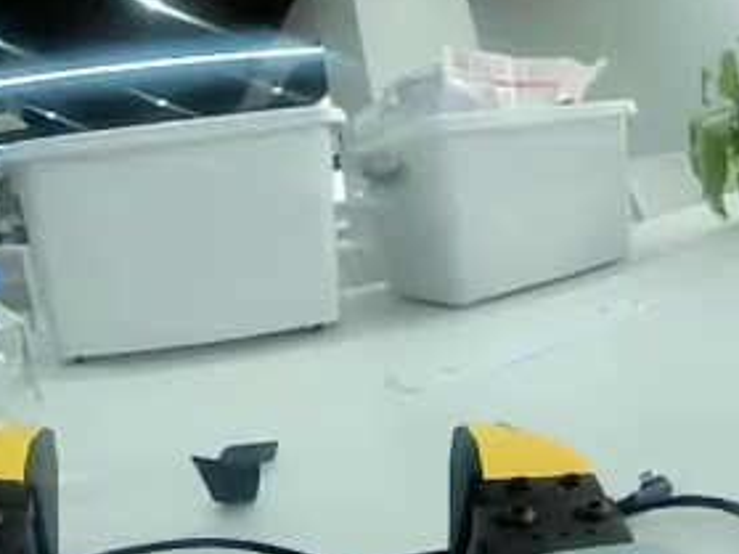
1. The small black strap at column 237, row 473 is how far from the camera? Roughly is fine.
0.3 m.
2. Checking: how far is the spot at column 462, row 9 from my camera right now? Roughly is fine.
2.9 m.
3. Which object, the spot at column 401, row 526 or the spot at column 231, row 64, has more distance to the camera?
The spot at column 231, row 64.
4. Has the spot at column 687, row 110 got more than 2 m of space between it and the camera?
Yes.
